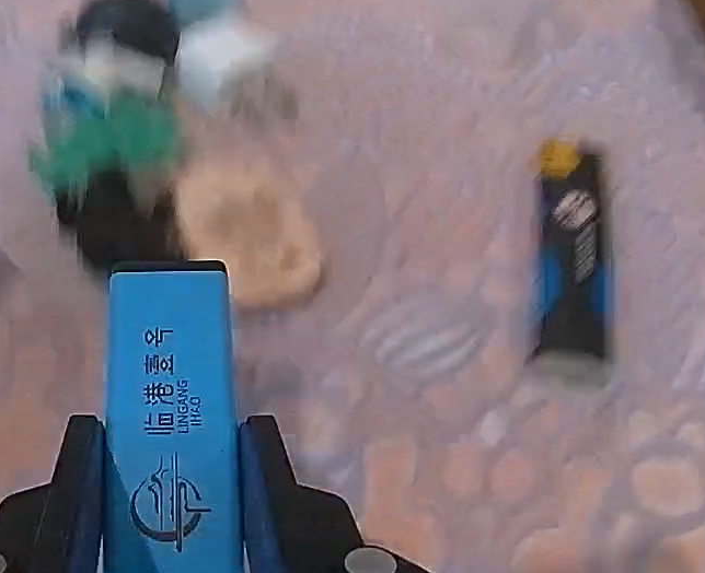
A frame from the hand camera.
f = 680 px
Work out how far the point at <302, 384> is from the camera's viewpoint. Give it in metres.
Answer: Around 0.168 metres
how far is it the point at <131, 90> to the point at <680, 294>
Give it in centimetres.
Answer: Around 18.8 centimetres
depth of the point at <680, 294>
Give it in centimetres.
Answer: Around 18.6 centimetres
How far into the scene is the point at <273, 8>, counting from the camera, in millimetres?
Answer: Around 267 millimetres
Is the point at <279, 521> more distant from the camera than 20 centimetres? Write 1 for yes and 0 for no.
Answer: 0
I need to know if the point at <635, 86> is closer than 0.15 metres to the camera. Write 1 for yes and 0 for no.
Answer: 0
